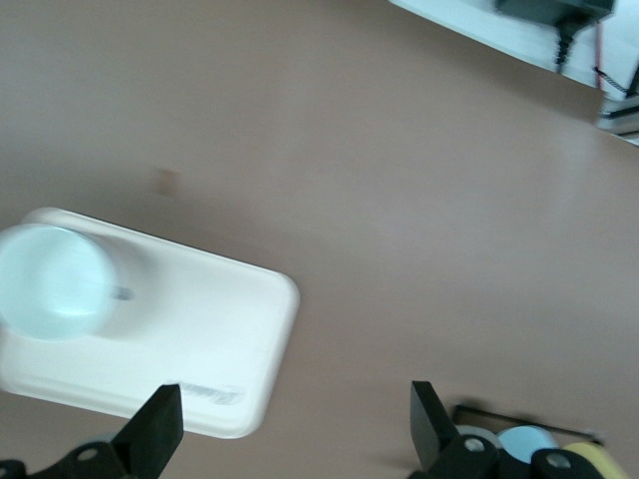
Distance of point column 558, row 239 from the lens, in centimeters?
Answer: 51.7 centimeters.
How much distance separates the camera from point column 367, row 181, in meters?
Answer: 0.475 meters.
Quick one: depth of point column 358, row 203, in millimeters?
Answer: 477 millimeters.
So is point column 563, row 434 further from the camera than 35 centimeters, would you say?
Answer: Yes.
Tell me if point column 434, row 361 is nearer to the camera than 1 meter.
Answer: Yes.
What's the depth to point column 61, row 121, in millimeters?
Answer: 424 millimeters.
